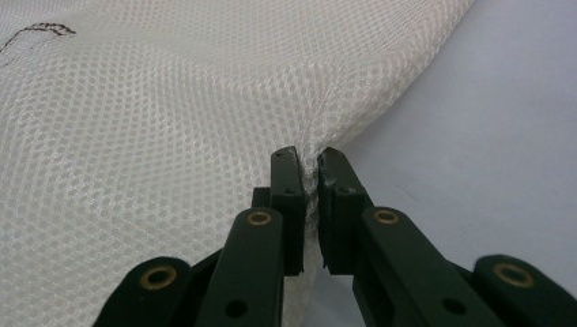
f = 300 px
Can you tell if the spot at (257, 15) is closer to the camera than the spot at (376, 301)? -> nope
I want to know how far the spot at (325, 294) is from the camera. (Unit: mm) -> about 95 mm
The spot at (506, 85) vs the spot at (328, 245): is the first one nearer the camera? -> nope
